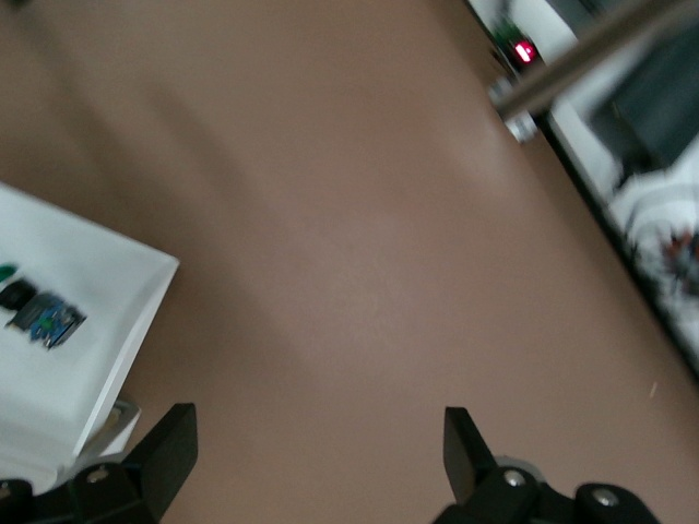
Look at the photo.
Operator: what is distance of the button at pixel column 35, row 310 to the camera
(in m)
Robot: 0.402 metres
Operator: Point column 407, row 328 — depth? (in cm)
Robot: 52.7 centimetres
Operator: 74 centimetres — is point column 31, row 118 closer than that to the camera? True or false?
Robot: true
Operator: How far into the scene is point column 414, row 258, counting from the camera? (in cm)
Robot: 52.8 centimetres
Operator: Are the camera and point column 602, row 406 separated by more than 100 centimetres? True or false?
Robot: false
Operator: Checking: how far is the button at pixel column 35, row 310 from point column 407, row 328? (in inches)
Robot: 15.6 inches
